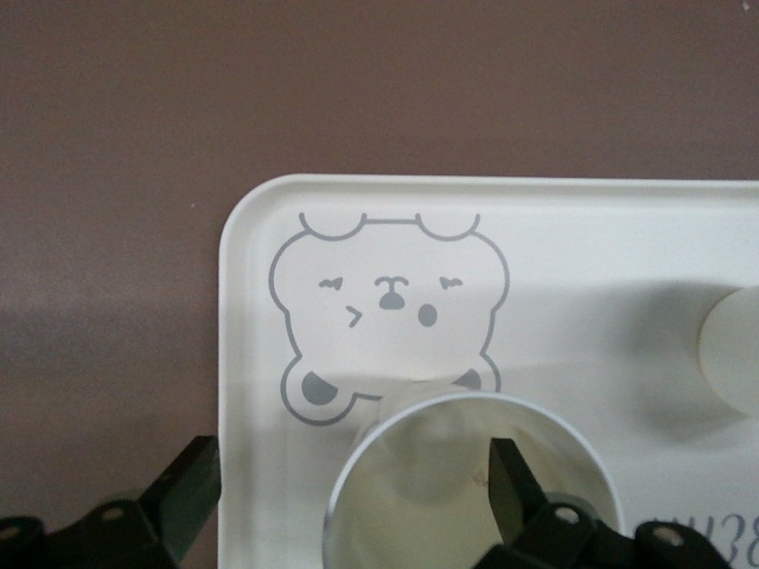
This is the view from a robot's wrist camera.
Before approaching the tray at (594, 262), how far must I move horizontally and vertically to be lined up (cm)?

Right: 10.5 centimetres and up: 7.0 centimetres.

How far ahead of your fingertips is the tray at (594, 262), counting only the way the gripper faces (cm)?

About 4.8 centimetres.

